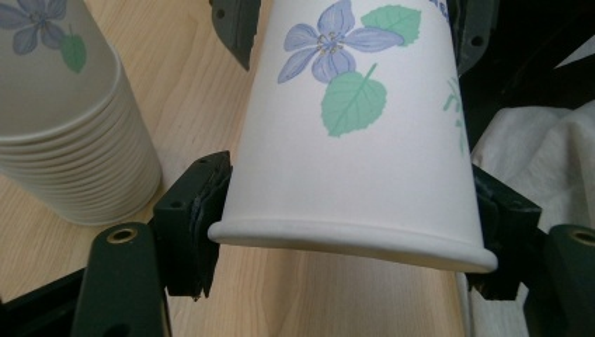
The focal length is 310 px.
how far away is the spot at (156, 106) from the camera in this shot 25.1 centimetres
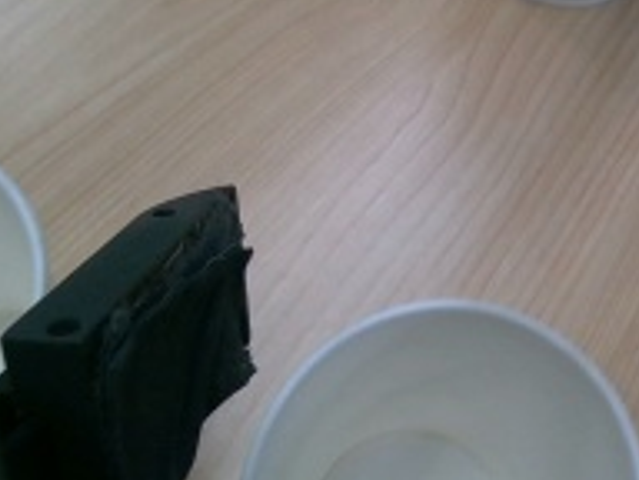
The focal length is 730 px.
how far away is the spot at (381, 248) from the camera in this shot 22.9 centimetres
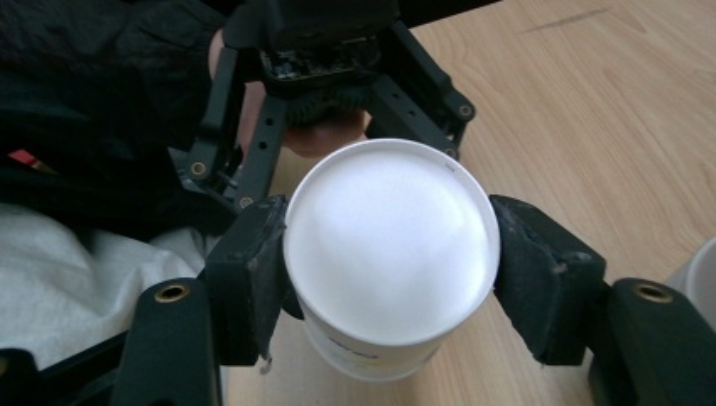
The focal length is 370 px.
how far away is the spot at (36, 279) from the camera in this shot 22.8 centimetres
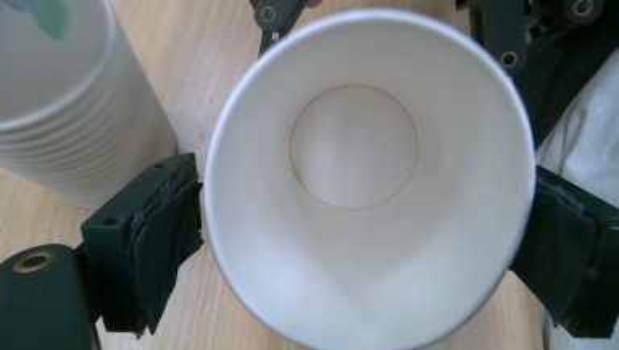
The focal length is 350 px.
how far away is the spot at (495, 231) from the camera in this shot 7.9 centimetres
